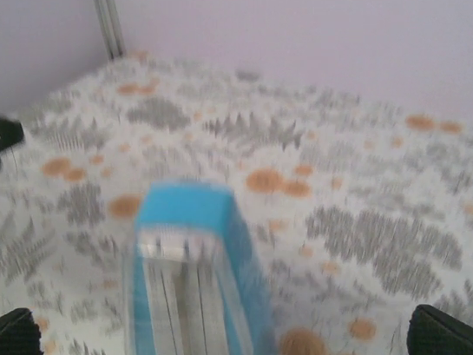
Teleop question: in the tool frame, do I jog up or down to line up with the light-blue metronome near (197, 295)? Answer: down
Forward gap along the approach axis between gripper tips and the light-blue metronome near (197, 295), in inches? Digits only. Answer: 2.0
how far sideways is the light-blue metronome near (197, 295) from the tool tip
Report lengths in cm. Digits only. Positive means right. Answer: -1.2
